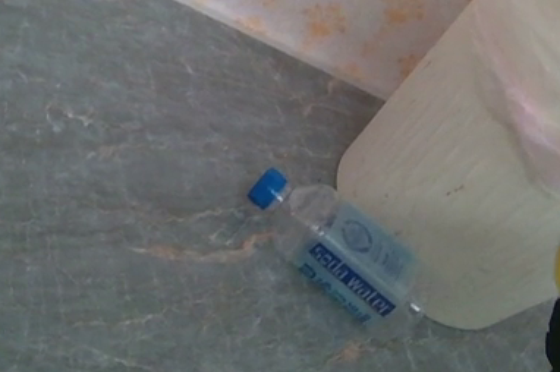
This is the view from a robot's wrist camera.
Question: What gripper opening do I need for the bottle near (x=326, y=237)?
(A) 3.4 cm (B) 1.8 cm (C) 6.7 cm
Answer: C

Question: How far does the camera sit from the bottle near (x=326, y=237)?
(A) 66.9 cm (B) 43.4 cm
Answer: B

